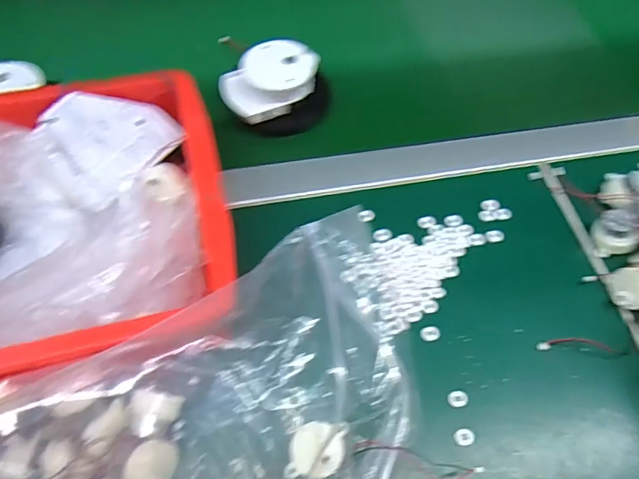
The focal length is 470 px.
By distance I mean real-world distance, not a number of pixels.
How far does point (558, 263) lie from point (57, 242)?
14.94 inches

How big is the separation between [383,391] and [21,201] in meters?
0.276

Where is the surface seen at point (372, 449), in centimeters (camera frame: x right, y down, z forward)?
(3.2, 12.7, 28.4)

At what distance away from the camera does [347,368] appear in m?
0.235

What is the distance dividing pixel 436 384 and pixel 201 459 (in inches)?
6.58

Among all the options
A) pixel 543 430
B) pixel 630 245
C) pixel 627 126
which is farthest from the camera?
pixel 627 126

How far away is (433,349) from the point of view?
0.349 meters

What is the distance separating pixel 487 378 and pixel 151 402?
0.231 meters

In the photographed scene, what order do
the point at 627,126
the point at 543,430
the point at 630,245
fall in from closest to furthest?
the point at 543,430, the point at 630,245, the point at 627,126

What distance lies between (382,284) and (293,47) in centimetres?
23.7

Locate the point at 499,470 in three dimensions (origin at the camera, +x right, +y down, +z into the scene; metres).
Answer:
(0.117, 0.151, 0.308)

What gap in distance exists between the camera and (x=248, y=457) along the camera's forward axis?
30.3cm

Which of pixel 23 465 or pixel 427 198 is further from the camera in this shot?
pixel 427 198

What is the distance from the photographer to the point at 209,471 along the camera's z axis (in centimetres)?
30.1

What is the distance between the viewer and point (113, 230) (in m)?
0.327

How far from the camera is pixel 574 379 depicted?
0.343m

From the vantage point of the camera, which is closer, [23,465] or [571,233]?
[23,465]

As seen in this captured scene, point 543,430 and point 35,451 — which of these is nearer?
point 35,451

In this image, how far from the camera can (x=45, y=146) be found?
33.5 cm

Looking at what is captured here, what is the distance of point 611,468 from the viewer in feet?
1.039

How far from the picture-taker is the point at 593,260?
1.293 ft

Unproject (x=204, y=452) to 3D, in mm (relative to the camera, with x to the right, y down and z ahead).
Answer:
(-74, 137, 304)

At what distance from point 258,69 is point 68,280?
0.793ft
